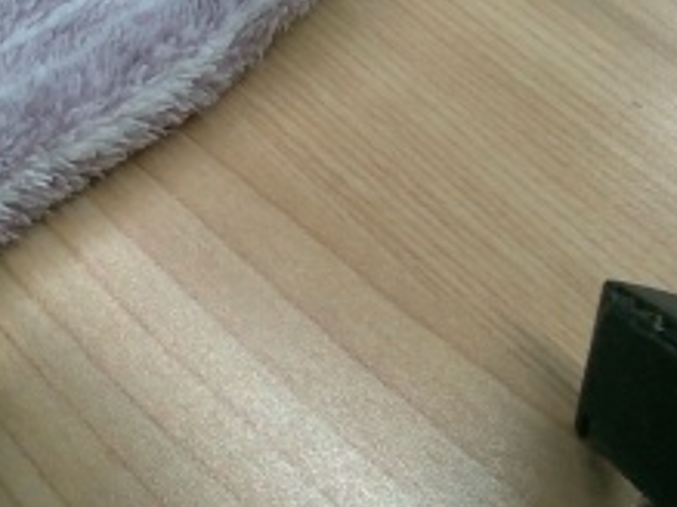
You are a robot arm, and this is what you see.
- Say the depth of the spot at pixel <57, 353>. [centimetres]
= 10
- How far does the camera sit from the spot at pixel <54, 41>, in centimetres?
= 12
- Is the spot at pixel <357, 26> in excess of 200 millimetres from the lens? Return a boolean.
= false
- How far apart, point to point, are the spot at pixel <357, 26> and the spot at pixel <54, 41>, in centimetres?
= 6
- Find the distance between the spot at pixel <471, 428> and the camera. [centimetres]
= 11
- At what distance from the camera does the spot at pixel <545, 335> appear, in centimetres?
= 11
